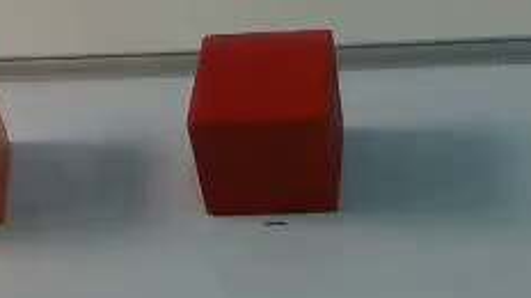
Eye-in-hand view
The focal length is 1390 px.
The width of the red cube located at x=264, y=122 is 5.4 centimetres.
